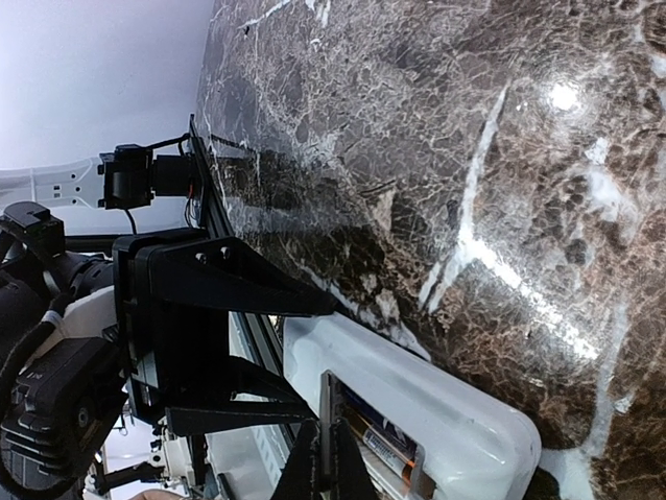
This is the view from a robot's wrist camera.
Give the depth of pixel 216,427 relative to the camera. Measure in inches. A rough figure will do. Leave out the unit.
6
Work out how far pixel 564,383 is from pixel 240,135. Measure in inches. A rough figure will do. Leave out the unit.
12
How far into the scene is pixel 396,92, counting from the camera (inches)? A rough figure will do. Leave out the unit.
5
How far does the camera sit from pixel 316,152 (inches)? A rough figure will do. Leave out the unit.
7
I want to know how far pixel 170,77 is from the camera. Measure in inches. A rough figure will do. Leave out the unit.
22
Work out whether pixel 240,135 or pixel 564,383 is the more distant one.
pixel 240,135
